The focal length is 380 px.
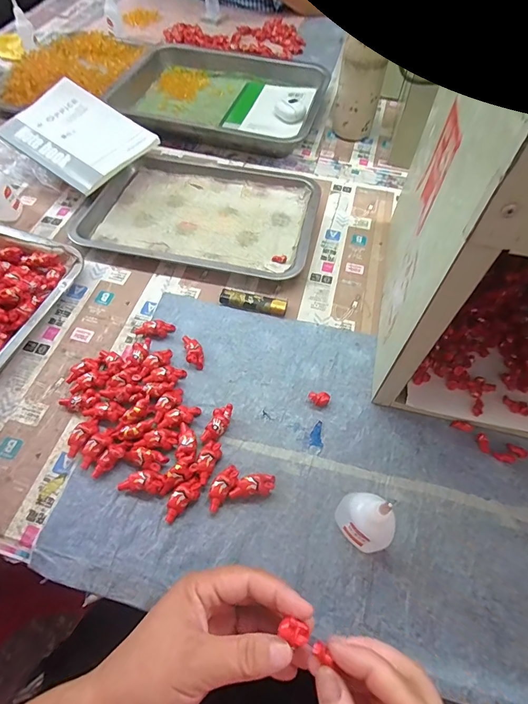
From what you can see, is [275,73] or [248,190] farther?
[275,73]

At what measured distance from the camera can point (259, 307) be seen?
0.45 meters

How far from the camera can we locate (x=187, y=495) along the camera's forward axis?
1.079 ft

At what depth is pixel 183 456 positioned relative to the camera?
1.136 feet

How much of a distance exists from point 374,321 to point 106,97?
59.3 cm

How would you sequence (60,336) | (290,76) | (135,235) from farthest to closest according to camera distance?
(290,76)
(135,235)
(60,336)

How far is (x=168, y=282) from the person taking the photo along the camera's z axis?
1.564 feet

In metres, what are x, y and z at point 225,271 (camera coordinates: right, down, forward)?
(-0.048, -0.103, 0.482)

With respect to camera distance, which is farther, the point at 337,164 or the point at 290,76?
the point at 290,76

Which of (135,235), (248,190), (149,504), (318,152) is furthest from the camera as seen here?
(318,152)

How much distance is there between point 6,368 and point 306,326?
0.33 meters

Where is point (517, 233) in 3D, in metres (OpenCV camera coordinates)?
(0.136, -0.063, 0.203)

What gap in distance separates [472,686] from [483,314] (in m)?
0.34

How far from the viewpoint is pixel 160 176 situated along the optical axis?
1.909ft

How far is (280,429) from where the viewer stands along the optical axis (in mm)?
375

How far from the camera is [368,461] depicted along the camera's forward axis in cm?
36.0

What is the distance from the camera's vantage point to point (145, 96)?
69.7 centimetres

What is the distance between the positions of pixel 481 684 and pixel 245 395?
0.952 ft

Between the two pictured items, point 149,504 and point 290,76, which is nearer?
point 149,504

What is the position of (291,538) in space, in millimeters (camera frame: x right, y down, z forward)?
(23, 158, 322)

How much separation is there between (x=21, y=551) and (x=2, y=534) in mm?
23

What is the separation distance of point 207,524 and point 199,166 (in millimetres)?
523

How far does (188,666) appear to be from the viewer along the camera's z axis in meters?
0.21
